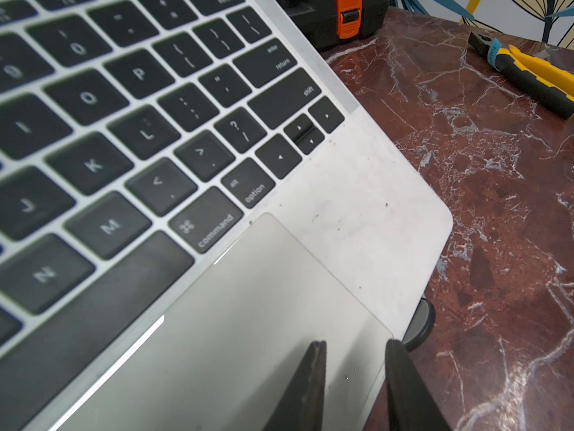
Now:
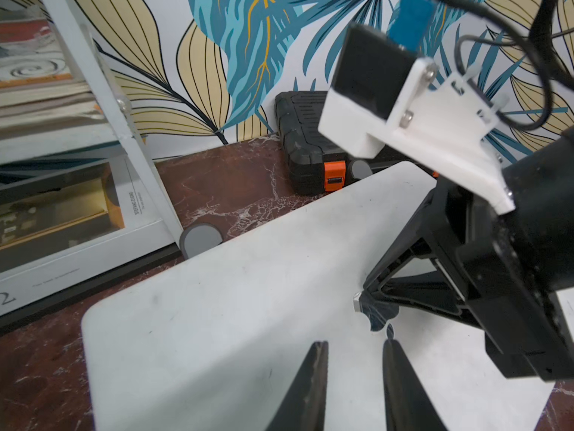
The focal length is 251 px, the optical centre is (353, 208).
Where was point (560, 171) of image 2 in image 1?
moved
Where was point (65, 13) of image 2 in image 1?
out of view
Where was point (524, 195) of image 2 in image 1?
moved
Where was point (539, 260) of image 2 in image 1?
moved
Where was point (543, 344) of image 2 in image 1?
moved
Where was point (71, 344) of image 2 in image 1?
out of view
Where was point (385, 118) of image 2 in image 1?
out of view
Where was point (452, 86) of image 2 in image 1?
out of view
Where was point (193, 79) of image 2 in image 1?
out of view
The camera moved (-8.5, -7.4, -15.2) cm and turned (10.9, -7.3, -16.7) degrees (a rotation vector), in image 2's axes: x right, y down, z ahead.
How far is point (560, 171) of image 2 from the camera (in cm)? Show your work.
Match in image 1: it moved, so can't triangulate
Depth: about 9.7 cm
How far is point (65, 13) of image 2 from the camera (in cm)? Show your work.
Match in image 1: out of view, so can't triangulate
Depth: about 17.1 cm
